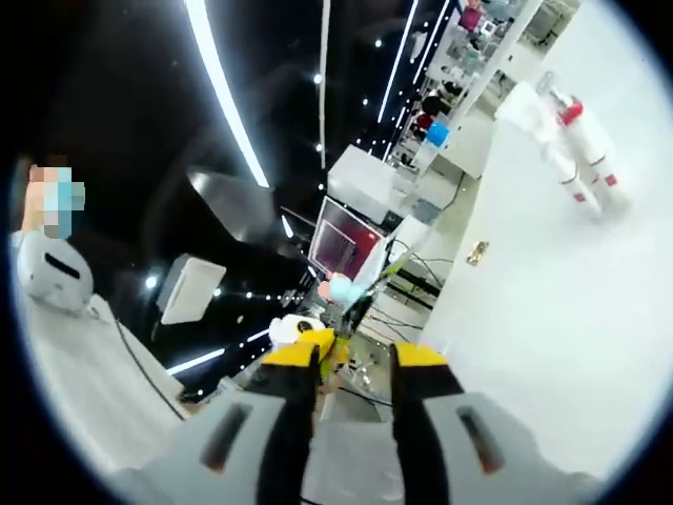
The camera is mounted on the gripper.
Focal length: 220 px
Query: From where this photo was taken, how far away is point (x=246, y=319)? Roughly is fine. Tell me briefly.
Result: It's roughly 4.7 meters from the lens.
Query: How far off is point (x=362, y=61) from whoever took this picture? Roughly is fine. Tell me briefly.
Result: Depth: 3.0 meters.
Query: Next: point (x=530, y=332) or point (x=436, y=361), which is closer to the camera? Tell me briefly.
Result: Point (x=436, y=361) is closer.
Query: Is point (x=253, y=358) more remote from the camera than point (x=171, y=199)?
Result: yes
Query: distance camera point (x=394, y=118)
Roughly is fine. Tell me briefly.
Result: Maybe 4.9 meters.
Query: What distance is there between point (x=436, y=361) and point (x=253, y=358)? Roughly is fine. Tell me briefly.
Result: The distance is about 7.1 meters.
